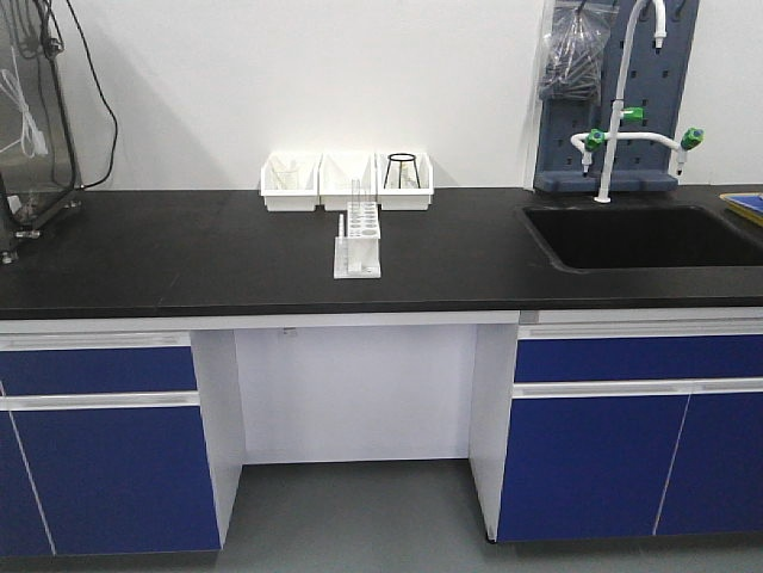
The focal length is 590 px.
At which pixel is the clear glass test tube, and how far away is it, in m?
(359, 184), 1.784 m
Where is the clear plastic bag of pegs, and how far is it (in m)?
(577, 31), 1.611 m
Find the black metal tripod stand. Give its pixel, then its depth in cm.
(399, 158), 174.4 cm
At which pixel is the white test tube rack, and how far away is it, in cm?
(358, 244), 123.8 cm
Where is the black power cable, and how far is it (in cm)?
(81, 34), 159.8 cm
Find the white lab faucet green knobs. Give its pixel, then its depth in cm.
(585, 142), 144.5 cm
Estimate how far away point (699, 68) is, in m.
1.674
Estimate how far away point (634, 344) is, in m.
1.238
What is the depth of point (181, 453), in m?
1.324
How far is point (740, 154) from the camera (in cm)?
177.6
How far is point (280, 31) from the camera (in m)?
1.633
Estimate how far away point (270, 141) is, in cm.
174.5
